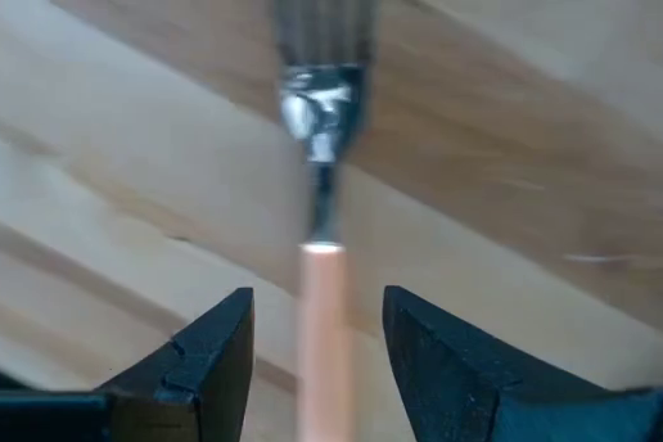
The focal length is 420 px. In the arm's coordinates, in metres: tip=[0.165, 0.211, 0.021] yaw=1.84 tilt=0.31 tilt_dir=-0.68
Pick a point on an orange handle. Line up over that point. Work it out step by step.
Orange handle: pixel (320, 337)
Going straight down, the gripper lands at: (340, 242)
Error right in the image ≈ -0.004 m
Error up in the image ≈ -0.040 m
Image right, in the arm's axes = (cos(yaw), sin(yaw)) = (cos(1.84), sin(1.84)) = (-0.266, 0.964)
Image up, in the arm's axes = (-sin(yaw), cos(yaw)) = (-0.964, -0.266)
Move = error right · image right + error up · image up = -0.004 · (-0.266, 0.964) + (-0.040) · (-0.964, -0.266) = (0.040, 0.007) m
Goal = tip + move = (0.165, 0.211) + (0.040, 0.007) = (0.205, 0.218) m
Distance to move = √(0.040² + 0.007²) = 0.041 m
Lined up to begin with (within 0.02 m)? 0.041 ≥ 0.02, so no
